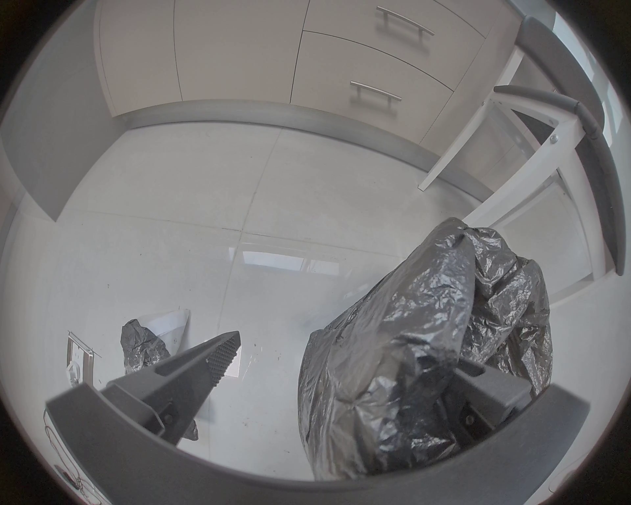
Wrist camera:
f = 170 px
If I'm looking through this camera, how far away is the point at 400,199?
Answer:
Looks like 483 millimetres.
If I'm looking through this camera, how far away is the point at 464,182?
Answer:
Looks like 619 millimetres.
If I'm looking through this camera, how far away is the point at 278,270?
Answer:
Looks like 308 millimetres.
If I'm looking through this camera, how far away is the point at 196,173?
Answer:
Looks like 365 millimetres.
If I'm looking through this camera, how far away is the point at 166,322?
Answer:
Looks like 198 millimetres.
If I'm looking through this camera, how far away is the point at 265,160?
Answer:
Looks like 432 millimetres.
